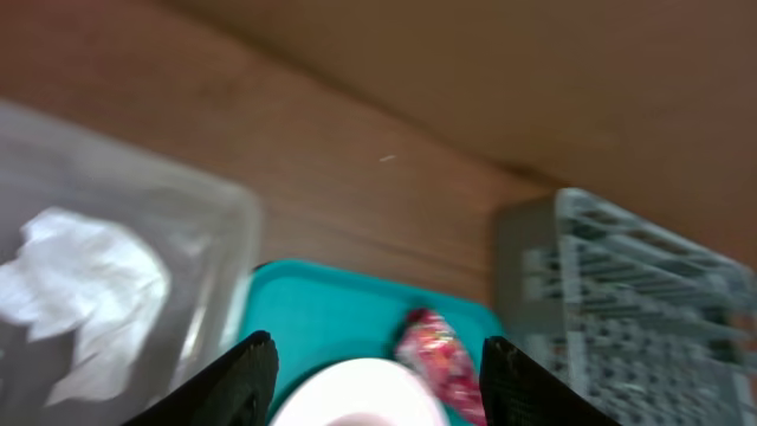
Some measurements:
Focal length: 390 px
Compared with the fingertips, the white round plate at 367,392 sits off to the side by 0.4in to the left.
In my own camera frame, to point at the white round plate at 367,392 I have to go down.
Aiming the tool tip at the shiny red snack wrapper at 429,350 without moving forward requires 1.9in to the right and 8.4in down.
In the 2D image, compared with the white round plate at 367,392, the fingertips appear higher.
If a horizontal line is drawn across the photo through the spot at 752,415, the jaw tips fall above it.
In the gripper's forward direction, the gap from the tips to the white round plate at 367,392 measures 6.7in.
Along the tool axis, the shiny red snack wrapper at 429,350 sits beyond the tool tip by 8.2in.
